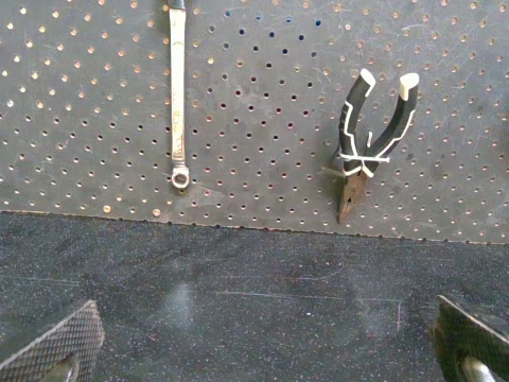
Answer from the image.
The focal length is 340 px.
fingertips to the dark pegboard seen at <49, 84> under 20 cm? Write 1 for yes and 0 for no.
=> 0
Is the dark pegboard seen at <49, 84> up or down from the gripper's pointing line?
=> It's up.
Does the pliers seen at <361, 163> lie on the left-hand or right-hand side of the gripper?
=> Easy: right.
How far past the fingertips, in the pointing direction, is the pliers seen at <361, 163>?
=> 22.4 cm from the fingertips.
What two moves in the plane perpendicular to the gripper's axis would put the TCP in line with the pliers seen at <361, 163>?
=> It's 7.9 cm to the right and 4.2 cm down.
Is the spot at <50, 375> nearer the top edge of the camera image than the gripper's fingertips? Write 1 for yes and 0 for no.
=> 0.
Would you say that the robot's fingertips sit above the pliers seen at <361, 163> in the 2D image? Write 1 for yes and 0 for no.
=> 0.
